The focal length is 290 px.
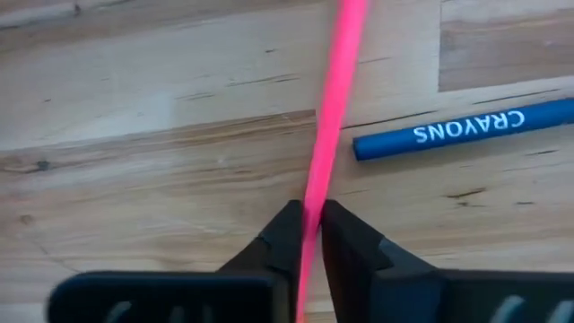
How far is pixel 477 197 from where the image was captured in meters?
0.094

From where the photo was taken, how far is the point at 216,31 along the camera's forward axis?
0.280 feet

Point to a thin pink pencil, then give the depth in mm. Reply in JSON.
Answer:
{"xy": [332, 107], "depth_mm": 88}

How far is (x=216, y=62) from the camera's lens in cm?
8.8

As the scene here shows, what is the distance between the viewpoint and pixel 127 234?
0.114 m

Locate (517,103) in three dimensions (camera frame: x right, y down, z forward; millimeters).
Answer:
(66, -18, 83)

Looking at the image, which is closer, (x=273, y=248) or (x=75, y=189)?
(x=273, y=248)

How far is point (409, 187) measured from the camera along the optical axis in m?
0.095

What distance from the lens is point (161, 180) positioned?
10.4 centimetres

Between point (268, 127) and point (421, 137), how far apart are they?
0.047 meters

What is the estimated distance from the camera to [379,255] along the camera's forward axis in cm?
6.6

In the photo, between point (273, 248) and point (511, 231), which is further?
point (511, 231)

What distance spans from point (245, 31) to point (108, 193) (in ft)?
0.257

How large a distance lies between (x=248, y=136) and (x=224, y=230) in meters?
0.038

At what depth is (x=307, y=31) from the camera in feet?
0.272

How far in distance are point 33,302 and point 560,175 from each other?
21.6cm

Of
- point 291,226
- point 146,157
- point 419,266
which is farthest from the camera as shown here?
point 146,157

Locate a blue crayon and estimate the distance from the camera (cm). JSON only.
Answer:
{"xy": [466, 130], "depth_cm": 8.4}

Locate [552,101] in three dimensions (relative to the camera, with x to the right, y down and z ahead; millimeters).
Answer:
(75, -18, 81)
